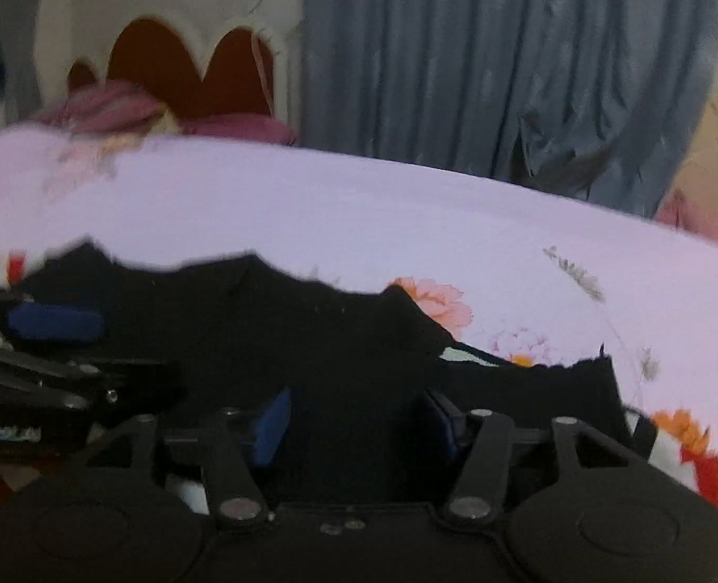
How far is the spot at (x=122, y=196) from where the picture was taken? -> 30.5 centimeters
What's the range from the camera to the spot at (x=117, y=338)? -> 17.9 centimeters
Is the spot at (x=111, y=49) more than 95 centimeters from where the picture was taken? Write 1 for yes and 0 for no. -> 1
